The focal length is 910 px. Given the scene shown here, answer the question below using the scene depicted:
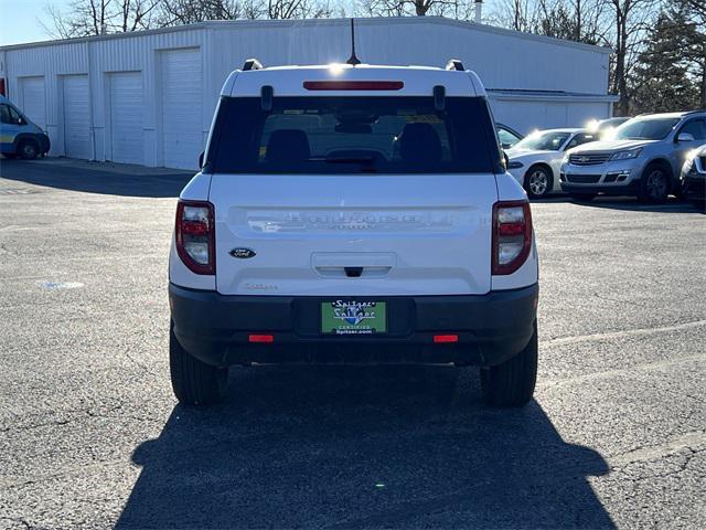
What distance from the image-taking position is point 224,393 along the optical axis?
5.46 metres

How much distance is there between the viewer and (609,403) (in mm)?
5375

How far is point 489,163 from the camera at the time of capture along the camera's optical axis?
4691 millimetres

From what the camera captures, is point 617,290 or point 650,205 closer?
point 617,290

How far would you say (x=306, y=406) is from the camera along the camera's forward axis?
532 centimetres

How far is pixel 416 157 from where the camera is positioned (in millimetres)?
4727

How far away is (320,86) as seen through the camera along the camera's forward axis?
4.86 metres

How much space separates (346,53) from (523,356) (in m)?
23.9

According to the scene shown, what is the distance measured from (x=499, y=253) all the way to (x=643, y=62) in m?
46.0

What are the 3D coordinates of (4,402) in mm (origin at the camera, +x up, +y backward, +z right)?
(-803, -5320, -2036)

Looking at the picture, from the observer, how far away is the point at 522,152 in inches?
758

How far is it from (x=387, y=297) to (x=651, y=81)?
46679mm

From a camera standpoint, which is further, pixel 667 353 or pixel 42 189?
pixel 42 189

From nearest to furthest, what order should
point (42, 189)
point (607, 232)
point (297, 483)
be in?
1. point (297, 483)
2. point (607, 232)
3. point (42, 189)

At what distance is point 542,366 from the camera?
245 inches

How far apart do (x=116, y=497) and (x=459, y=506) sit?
1499mm

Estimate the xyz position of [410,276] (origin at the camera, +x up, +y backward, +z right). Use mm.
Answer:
(-58, -4531, 289)

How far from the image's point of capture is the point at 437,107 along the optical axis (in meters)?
4.86

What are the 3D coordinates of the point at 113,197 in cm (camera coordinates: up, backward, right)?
(150, -2012, -531)

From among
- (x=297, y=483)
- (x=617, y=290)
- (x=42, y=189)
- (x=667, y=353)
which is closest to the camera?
(x=297, y=483)

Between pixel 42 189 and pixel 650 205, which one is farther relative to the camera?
pixel 42 189

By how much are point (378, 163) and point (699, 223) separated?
1127cm

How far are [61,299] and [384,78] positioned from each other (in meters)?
4.75
